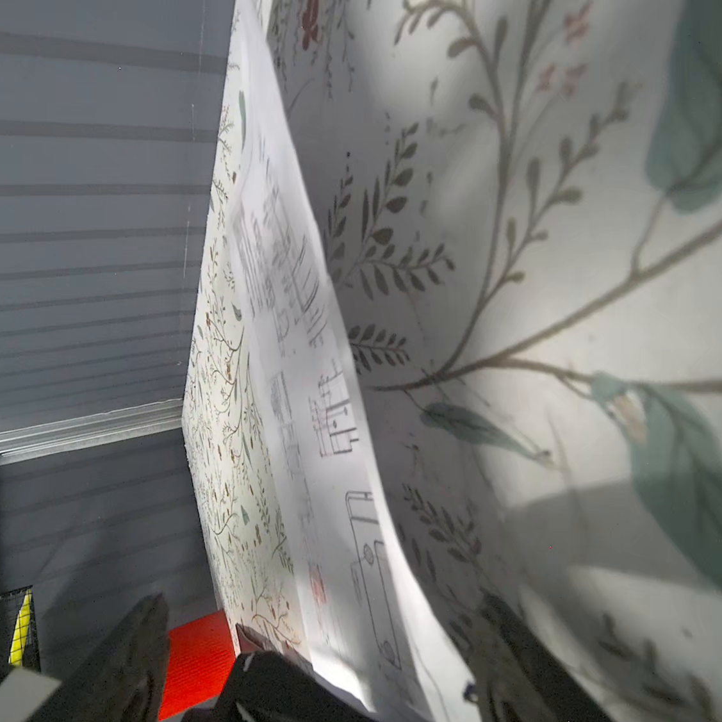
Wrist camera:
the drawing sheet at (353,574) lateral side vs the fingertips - right
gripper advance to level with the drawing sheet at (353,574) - 68 mm
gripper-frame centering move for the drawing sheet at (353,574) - 15 mm to the right, 68 mm down
